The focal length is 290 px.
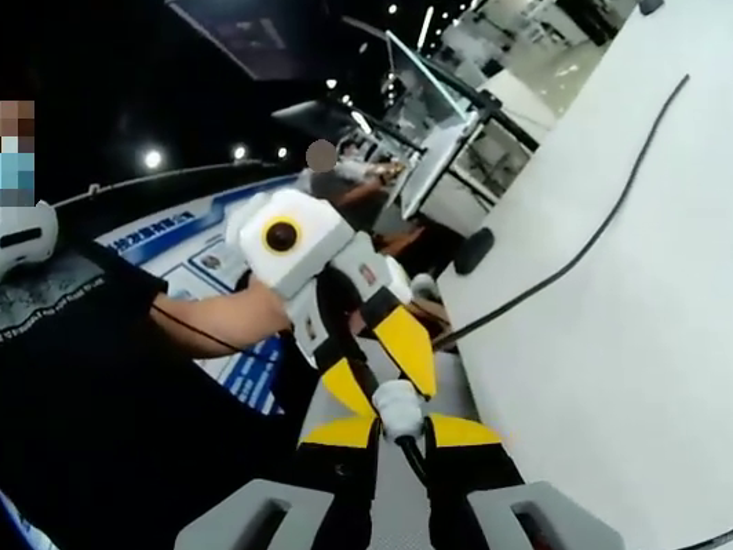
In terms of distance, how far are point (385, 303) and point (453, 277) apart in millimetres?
401

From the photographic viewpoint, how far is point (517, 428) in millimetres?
221

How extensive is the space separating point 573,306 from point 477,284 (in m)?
0.212

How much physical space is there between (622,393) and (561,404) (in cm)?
6.0

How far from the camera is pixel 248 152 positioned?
3269mm

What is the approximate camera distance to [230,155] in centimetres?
298.0

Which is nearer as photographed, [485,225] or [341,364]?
[341,364]

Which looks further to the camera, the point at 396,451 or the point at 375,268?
the point at 396,451

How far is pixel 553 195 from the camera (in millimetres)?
369

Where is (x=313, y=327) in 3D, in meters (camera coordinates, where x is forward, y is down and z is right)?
(0.189, 0.035, -0.035)

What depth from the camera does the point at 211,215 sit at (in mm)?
2262

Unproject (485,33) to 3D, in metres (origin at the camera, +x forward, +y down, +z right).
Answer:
(3.485, -4.267, 1.970)

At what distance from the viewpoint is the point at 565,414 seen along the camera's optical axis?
181 millimetres

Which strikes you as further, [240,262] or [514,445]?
[240,262]

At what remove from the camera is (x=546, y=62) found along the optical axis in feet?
9.656

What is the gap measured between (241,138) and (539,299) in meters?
3.623

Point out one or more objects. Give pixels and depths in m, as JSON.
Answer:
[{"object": "gland", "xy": [398, 405], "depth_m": 0.112}]

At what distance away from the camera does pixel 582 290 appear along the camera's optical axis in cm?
23.9
